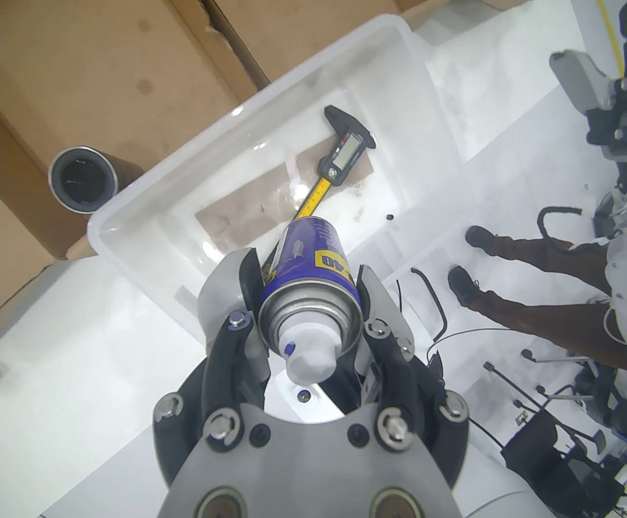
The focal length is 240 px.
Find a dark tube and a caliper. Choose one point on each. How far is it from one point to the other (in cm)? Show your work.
Dark tube: pixel (83, 180), depth ≈ 18.0 cm
Caliper: pixel (343, 146), depth ≈ 26.3 cm
Offset in the image plane ≈ 23.3 cm
Depth offset = 26.3 - 18.0 = 8.3 cm
Distance = sqrt(offset in the image plane^2 + depth offset^2) = sqrt(23.3^2 + 8.3^2) = 24.7 cm
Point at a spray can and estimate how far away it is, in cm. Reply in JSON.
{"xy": [305, 254], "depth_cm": 11.3}
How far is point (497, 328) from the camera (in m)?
1.415
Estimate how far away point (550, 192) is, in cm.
129.1
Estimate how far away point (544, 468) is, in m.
1.199
